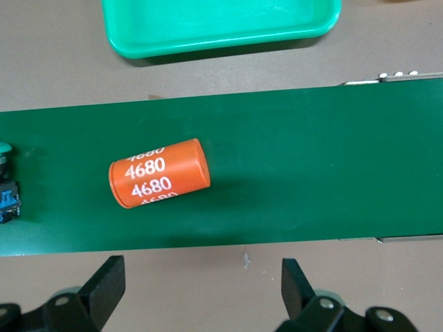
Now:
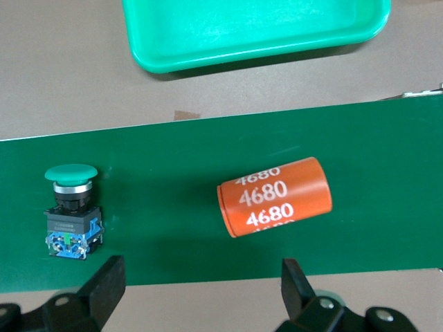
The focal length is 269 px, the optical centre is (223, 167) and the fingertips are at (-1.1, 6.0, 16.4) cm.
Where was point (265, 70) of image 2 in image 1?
[232, 59]
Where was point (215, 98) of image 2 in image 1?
[186, 84]
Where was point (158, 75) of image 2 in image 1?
[133, 61]
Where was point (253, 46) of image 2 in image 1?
[220, 37]
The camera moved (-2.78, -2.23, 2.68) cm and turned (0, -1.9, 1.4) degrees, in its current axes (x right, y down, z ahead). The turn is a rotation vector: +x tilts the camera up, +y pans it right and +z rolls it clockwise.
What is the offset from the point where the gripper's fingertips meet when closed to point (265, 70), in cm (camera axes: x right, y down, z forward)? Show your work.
Match in image 1: (232, 59)
Lens distortion: small
Without the rotation = (232, 59) rotated by (0, 1.9, -1.4) degrees = (238, 59)
Disparity in x = 238 - 265 = -27 px
Pixels from centre = 238 - 223 = 15 px
Depth = (focal length * move right - pixels from centre * move ahead) / disparity = (269 * (-2.78) - 15 * 2.68) / (-27) = (-747.82 - 40.2) / (-27) = -788.02 / (-27) = 29.2 cm
Right of the camera = (x - centre x) * depth / focal length = (265 - 223) * 29.2 / 269 = 4.6 cm
Down from the camera = (y - centre y) * depth / focal length = (70 - 167) * 29.2 / 269 = -10.5 cm
Offset = (right, down, depth) - fingertips = (4.6, -10.5, 29.2) - (-1.1, 6.0, 16.4) = (5.7, -16.5, 12.8) cm
Between the fingers? no
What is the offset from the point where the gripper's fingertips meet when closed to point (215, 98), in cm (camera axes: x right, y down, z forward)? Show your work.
Match in image 1: (186, 84)
Lens distortion: small
Without the rotation = (186, 84) rotated by (0, 1.9, -1.4) degrees = (193, 85)
Disparity in x = 193 - 215 = -22 px
Pixels from centre = 193 - 223 = -30 px
Depth = (focal length * move right - pixels from centre * move ahead) / disparity = (269 * (-2.78) - (-30) * 2.68) / (-22) = (-747.82 - (-80.4)) / (-22) = -667.42 / (-22) = 30.3 cm
Right of the camera = (x - centre x) * depth / focal length = (215 - 223) * 30.3 / 269 = -0.9 cm
Down from the camera = (y - centre y) * depth / focal length = (98 - 167) * 30.3 / 269 = -7.8 cm
Offset = (right, down, depth) - fingertips = (-0.9, -7.8, 30.3) - (-1.1, 6.0, 16.4) = (0.2, -13.8, 13.9) cm
Between the fingers? no
